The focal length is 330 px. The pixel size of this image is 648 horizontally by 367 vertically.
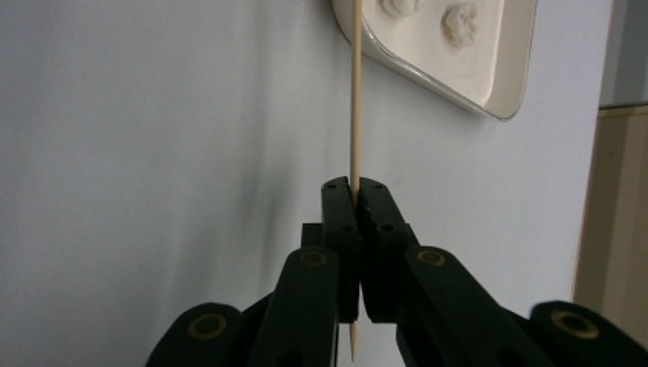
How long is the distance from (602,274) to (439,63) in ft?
4.478

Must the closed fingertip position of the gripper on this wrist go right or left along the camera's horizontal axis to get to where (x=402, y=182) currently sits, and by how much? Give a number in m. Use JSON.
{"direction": "right", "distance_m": 0.031}

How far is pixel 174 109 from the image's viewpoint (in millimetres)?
99

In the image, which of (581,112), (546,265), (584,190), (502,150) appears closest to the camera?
(502,150)

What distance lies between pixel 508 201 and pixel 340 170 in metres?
0.165

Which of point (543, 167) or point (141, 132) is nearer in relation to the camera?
point (141, 132)

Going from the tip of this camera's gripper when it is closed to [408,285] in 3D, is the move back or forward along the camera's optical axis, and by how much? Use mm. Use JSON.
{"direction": "back", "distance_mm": 46}

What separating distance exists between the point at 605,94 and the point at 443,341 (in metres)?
1.505

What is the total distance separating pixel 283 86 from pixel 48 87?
0.068 metres

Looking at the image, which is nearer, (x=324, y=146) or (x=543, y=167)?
(x=324, y=146)

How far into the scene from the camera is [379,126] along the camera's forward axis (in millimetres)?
154

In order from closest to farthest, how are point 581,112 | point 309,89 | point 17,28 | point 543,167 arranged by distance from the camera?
point 17,28 → point 309,89 → point 543,167 → point 581,112

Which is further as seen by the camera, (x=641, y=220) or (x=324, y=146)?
(x=641, y=220)

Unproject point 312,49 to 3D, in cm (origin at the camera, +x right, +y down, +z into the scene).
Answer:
(-0.4, -5.1, 12.8)

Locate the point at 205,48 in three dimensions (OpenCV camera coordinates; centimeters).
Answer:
(-3.7, -4.2, 10.3)

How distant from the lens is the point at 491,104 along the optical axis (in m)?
0.204

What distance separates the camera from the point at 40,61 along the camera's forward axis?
0.260ft

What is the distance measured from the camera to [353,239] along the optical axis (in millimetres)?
72

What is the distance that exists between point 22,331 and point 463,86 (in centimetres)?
21.0

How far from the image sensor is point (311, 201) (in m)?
0.132

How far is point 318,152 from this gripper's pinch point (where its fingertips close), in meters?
0.030

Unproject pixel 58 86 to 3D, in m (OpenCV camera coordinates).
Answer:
(-0.065, -0.024, 0.082)

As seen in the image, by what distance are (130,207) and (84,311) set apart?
29 millimetres

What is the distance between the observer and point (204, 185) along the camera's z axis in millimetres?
105

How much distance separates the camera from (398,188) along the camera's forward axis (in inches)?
6.50

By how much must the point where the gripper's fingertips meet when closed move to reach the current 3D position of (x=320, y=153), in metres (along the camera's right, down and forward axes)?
(-0.010, -0.018, 0.021)

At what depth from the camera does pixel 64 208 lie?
0.084m
